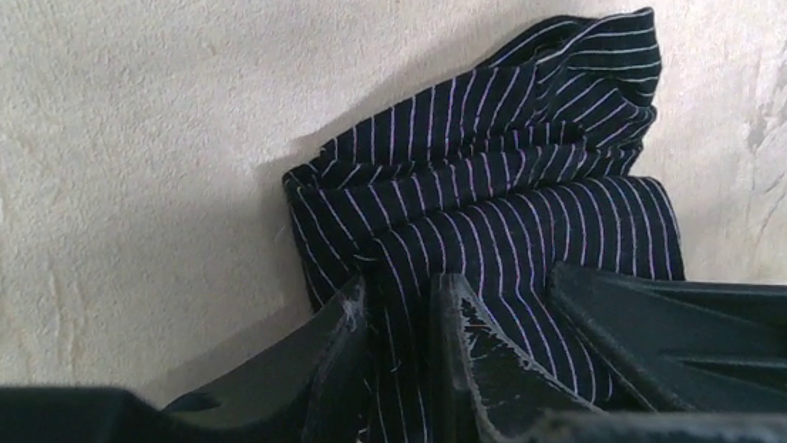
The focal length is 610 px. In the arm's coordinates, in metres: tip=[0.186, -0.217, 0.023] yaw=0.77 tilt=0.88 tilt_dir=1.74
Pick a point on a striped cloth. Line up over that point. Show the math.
Striped cloth: at (473, 185)
Where the gripper would land: (411, 288)
Offset right in the picture ≈ 0.023 m
Offset up in the picture ≈ 0.022 m
Picture right, in the arm's axes = (cos(yaw), sin(yaw)) = (cos(0.77), sin(0.77)) = (0.718, 0.696)
Picture up, in the arm's axes = (-sin(yaw), cos(yaw)) = (-0.696, 0.718)
Move = offset right × picture right + offset up × picture up = 0.023 × (0.718, 0.696) + 0.022 × (-0.696, 0.718) = (0.001, 0.032) m
Goal = tip + move = (0.186, -0.217) + (0.001, 0.032) = (0.187, -0.185) m
Length of the move = √(0.001² + 0.032²) = 0.032 m
Lined up to begin with (within 0.02 m)? 0.032 ≥ 0.02, so no
